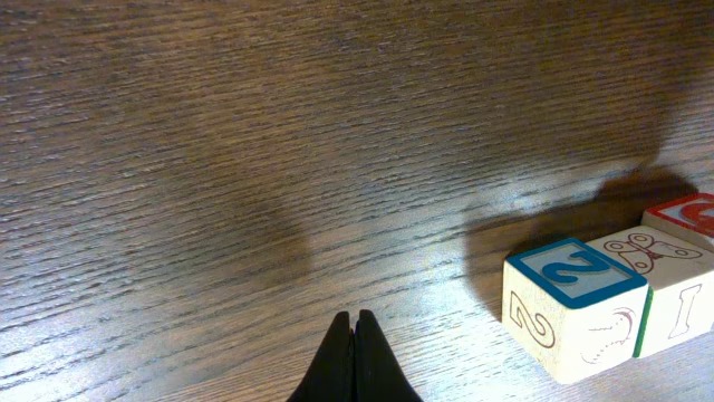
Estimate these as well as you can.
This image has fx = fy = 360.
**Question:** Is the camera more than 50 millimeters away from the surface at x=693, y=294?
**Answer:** yes

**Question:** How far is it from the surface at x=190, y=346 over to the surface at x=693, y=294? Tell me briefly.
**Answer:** Looks like 156 millimeters.

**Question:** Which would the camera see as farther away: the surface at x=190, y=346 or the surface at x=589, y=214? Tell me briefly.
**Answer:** I think the surface at x=589, y=214.

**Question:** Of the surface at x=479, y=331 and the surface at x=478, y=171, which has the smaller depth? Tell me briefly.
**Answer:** The closer one is the surface at x=478, y=171.

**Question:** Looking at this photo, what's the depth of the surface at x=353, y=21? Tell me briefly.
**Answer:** 88 millimeters from the camera.

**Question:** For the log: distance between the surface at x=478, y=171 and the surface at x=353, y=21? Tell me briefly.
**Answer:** 57 millimeters

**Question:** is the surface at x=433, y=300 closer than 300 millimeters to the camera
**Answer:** yes

